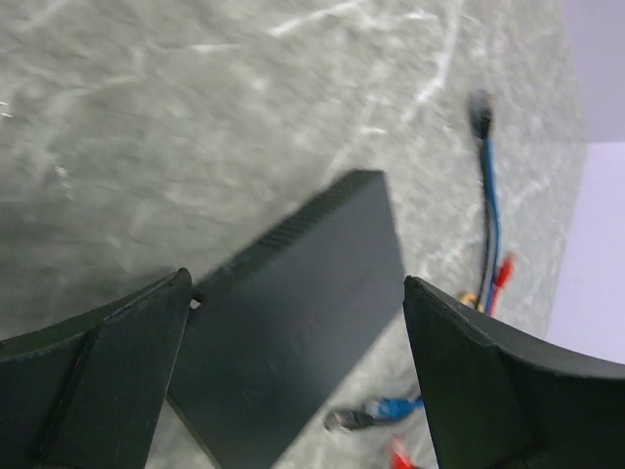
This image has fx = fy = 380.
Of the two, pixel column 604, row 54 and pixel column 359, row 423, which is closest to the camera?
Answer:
pixel column 359, row 423
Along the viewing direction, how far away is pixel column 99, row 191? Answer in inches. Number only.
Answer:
5.5
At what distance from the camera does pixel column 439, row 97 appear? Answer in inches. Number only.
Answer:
12.2
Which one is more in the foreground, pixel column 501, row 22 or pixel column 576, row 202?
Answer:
pixel column 501, row 22
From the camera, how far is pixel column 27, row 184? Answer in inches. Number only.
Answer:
4.9
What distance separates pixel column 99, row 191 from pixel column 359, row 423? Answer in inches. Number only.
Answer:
8.9
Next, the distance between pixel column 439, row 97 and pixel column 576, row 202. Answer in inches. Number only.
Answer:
25.2
